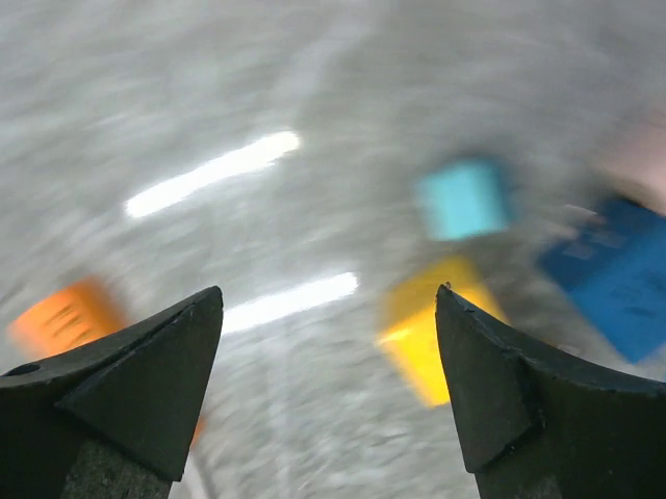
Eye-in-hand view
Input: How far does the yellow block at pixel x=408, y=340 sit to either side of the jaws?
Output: Best guess: 42 millimeters right.
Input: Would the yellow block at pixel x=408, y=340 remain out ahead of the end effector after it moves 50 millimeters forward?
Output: No
